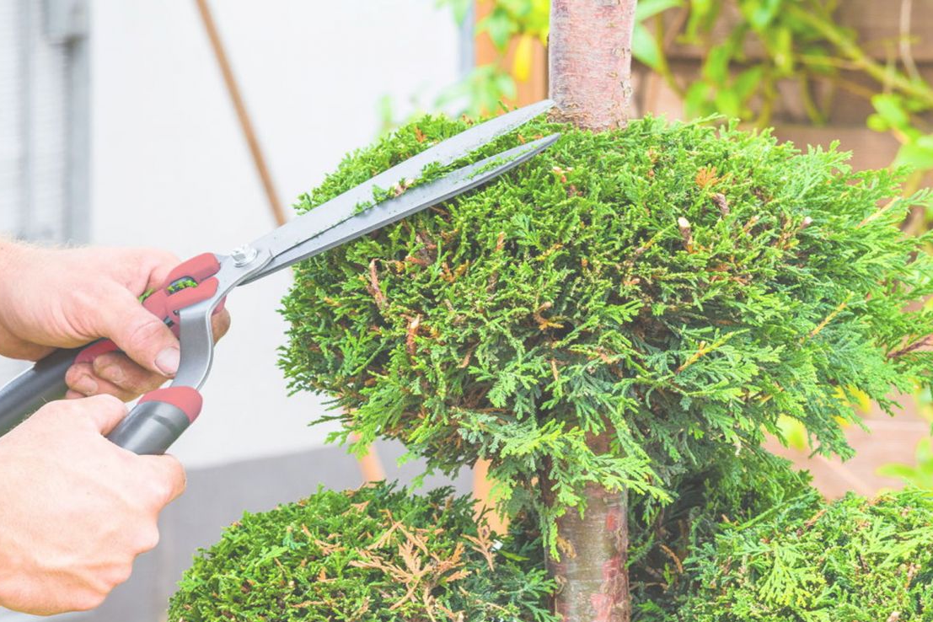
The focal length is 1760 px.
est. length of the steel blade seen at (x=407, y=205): 7.2 in
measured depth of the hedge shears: 39.0 in
